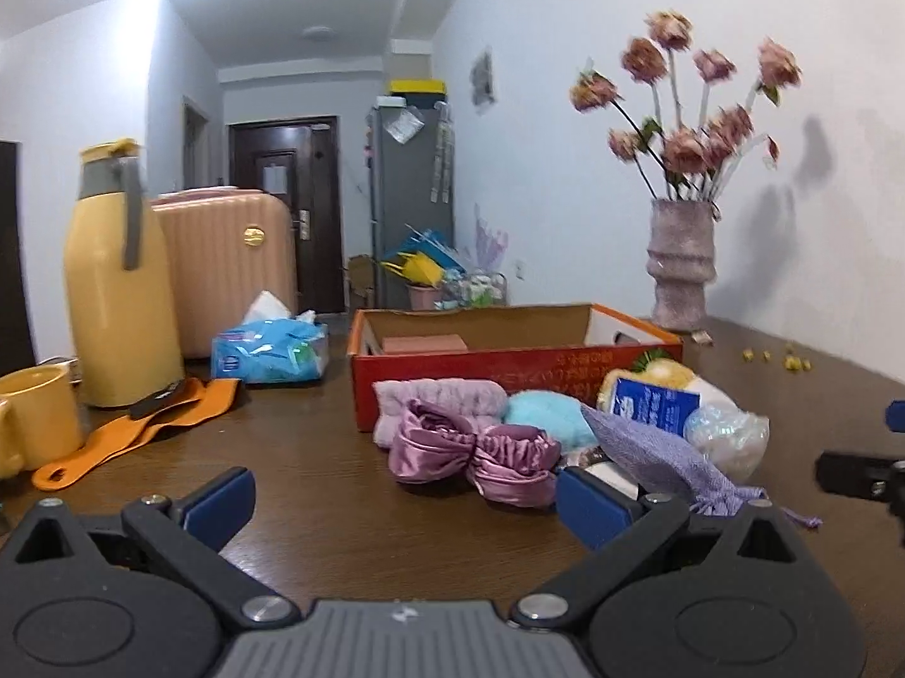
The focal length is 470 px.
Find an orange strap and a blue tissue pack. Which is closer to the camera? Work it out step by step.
Orange strap: at (144, 429), depth ≈ 40.6 cm
Blue tissue pack: at (270, 354), depth ≈ 53.4 cm
Compare the depths: 40.6 < 53.4
Closer to the camera: orange strap
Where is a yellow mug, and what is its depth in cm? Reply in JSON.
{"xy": [27, 426], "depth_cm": 31.2}
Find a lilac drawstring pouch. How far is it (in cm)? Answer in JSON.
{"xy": [656, 458], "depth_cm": 24.7}
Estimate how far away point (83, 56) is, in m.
2.045
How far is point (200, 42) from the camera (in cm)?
311.4
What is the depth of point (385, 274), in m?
3.248
